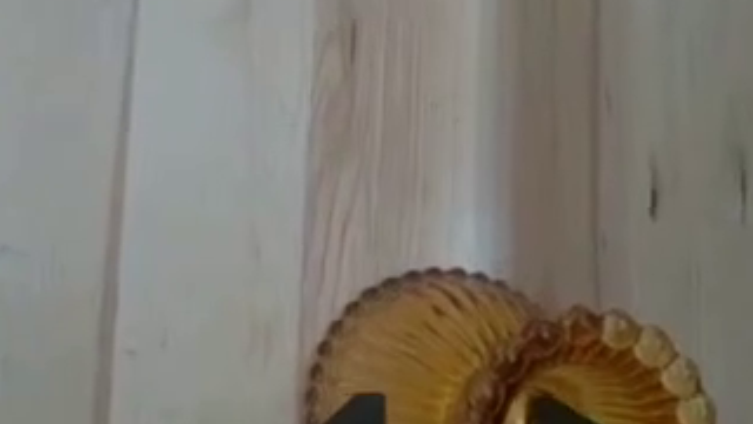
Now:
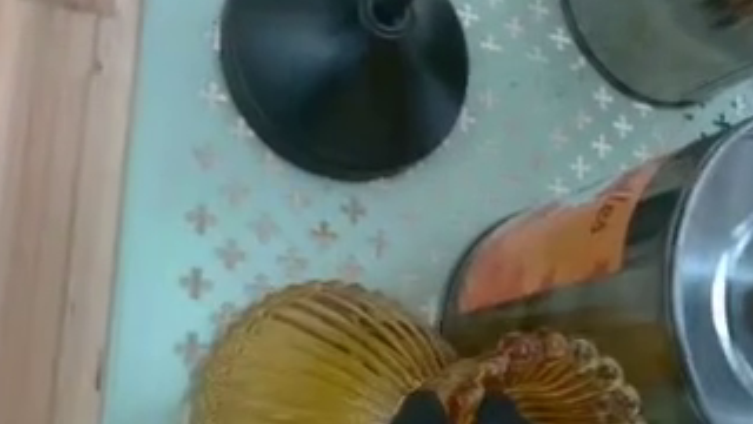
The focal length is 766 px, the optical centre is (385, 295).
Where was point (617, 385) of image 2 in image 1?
moved
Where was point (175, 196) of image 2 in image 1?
out of view
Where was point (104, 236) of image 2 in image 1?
out of view
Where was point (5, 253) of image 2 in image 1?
[516, 6]
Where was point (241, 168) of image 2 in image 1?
out of view
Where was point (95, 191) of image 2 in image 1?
out of view
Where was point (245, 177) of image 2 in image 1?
out of view
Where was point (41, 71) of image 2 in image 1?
out of view
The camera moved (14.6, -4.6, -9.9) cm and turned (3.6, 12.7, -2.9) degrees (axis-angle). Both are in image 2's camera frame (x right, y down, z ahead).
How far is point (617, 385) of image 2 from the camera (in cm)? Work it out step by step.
Same point in image 1: it moved, so can't triangulate
Estimated depth ≈ 12.1 cm
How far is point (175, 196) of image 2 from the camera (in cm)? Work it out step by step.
Same point in image 1: out of view, so can't triangulate
Estimated depth ≈ 18.4 cm
